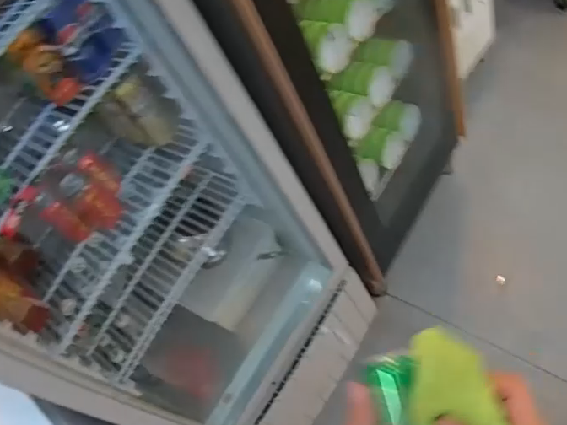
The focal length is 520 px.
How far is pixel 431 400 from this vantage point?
29.4cm

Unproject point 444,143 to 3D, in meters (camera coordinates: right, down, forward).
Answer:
(0.474, -0.219, 1.513)

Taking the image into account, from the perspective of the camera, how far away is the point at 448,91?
4.740 ft

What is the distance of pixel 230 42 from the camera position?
76.9cm

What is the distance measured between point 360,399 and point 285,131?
26.04 inches

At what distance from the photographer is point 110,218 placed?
91.6cm

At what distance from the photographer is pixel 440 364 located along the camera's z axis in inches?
11.90

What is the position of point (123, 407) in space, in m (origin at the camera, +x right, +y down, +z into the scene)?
(-0.326, 0.365, 0.938)

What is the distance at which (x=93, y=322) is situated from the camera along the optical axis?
102.2 centimetres

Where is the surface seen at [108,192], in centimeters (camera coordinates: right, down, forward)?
(-31.9, -4.6, 91.1)

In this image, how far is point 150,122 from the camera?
2.996 feet

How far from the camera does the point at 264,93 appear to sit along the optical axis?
2.812ft

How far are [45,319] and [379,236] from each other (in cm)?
86.4

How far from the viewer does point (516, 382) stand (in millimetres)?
292
